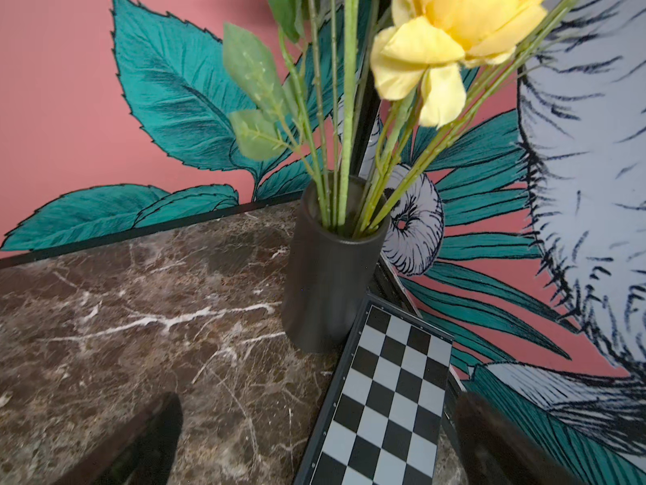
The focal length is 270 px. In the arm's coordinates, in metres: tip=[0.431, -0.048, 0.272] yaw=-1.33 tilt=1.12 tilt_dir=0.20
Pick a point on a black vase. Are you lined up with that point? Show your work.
Black vase: pixel (332, 261)
Where the gripper would land if lowered vertically: (295, 450)
Error right in the image ~ 0.018 m
Error up in the image ~ 0.106 m
Image right, in the arm's axes = (cos(yaw), sin(yaw)) = (cos(-1.33), sin(-1.33)) = (0.238, -0.971)
Image up, in the arm's axes = (-sin(yaw), cos(yaw)) = (0.971, 0.238)
Move = error right * image right + error up * image up = 0.018 * (0.238, -0.971) + 0.106 * (0.971, 0.238) = (0.107, 0.008) m
Goal = tip + move = (0.431, -0.048) + (0.107, 0.008) = (0.538, -0.040) m
Distance to move = sqrt(0.107**2 + 0.008**2) = 0.107 m
Lined up (within 0.02 m)? 0.107 >= 0.02, so no
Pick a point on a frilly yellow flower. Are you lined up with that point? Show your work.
Frilly yellow flower: pixel (442, 34)
Where the gripper would land if lowered vertically: (295, 450)
Error right in the image ~ 0.043 m
Error up in the image ~ 0.112 m
Image right, in the arm's axes = (cos(yaw), sin(yaw)) = (cos(-1.33), sin(-1.33)) = (0.238, -0.971)
Image up, in the arm's axes = (-sin(yaw), cos(yaw)) = (0.971, 0.238)
Move = error right * image right + error up * image up = 0.043 * (0.238, -0.971) + 0.112 * (0.971, 0.238) = (0.119, -0.015) m
Goal = tip + move = (0.431, -0.048) + (0.119, -0.015) = (0.550, -0.063) m
Distance to move = sqrt(0.119**2 + (-0.015)**2) = 0.120 m
Lined up (within 0.02 m)? 0.120 >= 0.02, so no
